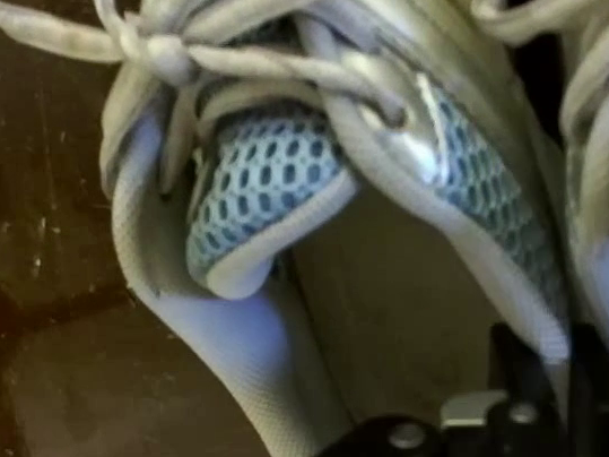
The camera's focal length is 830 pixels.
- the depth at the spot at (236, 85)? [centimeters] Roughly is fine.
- Approximately 14 cm.
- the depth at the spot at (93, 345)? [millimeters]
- About 327 mm from the camera.
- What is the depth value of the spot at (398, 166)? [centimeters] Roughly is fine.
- Its depth is about 13 cm.
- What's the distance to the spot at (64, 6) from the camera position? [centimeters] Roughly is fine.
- I'd say 30 cm.
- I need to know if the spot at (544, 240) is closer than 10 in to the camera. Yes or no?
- yes
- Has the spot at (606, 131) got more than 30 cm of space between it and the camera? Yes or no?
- no
